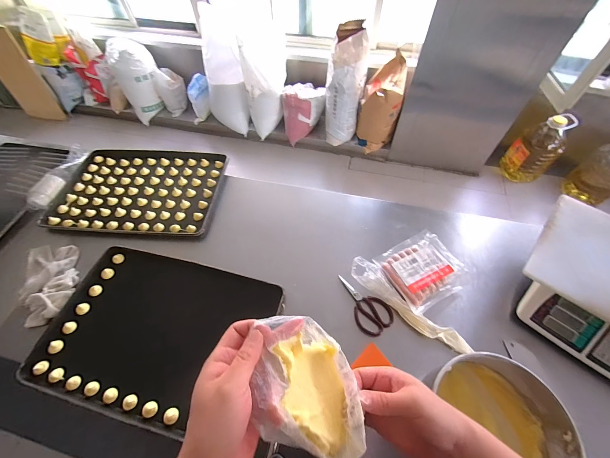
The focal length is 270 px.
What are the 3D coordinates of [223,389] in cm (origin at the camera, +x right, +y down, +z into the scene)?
(-7.8, 15.3, 25.7)

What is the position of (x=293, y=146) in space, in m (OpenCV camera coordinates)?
(-0.104, -0.776, 2.535)

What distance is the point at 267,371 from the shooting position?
293mm

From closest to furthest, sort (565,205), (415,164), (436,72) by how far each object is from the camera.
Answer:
(565,205), (436,72), (415,164)

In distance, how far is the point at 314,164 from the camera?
2.548 metres

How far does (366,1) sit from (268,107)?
1.028 m

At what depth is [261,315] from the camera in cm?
82.1

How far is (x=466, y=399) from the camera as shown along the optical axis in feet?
1.923

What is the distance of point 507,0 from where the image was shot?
57.72 inches

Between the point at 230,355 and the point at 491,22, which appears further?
the point at 491,22

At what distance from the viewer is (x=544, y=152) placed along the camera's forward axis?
2.182m

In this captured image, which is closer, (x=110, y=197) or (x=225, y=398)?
(x=225, y=398)

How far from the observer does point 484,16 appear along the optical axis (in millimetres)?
1530

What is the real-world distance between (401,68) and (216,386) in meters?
2.198

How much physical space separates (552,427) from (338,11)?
2552 millimetres

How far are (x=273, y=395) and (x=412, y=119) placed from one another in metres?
2.247

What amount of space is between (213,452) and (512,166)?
2853 millimetres

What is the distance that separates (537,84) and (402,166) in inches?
38.31

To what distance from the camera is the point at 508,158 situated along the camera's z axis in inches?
89.46

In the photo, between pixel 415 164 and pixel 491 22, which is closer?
pixel 491 22

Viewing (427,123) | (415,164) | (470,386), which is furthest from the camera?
(415,164)

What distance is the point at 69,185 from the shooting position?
41.52 inches

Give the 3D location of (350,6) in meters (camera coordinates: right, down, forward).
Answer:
(0.339, -1.659, 2.010)
